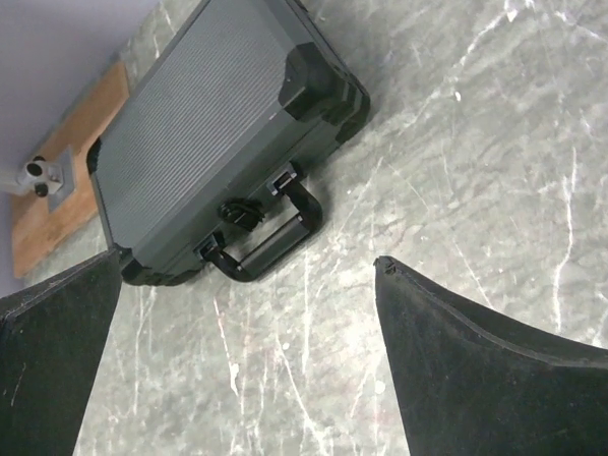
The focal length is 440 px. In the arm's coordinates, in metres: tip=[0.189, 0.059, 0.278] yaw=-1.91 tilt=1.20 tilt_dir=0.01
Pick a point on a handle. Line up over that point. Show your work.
Handle: pixel (244, 270)
Spot straight below the gripper: (478, 283)
Gap right in the image ≈ -0.230 m
Gap up in the image ≈ 0.018 m
Image right, in the arm's axes = (cos(yaw), sin(yaw)) = (cos(-1.91), sin(-1.91)) = (-0.333, -0.943)
Image up, in the arm's axes = (-sin(yaw), cos(yaw)) = (0.943, -0.333)
Move = gap right · image right + gap up · image up = -0.230 · (-0.333, -0.943) + 0.018 · (0.943, -0.333) = (0.094, 0.211) m
Goal = tip + move = (0.189, 0.059) + (0.094, 0.211) = (0.283, 0.270) m
Length of the move = √(0.094² + 0.211²) = 0.231 m
Lined up already (within 0.02 m)? 0.231 ≥ 0.02, so no
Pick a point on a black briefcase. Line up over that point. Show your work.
Black briefcase: pixel (247, 104)
Spot straight below the gripper: (478, 283)
Gap right in the image ≈ -0.156 m
Gap up in the image ≈ 0.162 m
Image right, in the arm's axes = (cos(yaw), sin(yaw)) = (cos(-1.91), sin(-1.91)) = (-0.333, -0.943)
Image up, in the arm's axes = (-sin(yaw), cos(yaw)) = (0.943, -0.333)
Move = gap right · image right + gap up · image up = -0.156 · (-0.333, -0.943) + 0.162 · (0.943, -0.333) = (0.205, 0.093) m
Goal = tip + move = (0.189, 0.059) + (0.205, 0.093) = (0.394, 0.152) m
Length of the move = √(0.205² + 0.093²) = 0.225 m
Lined up already (within 0.02 m)? 0.225 ≥ 0.02, so no
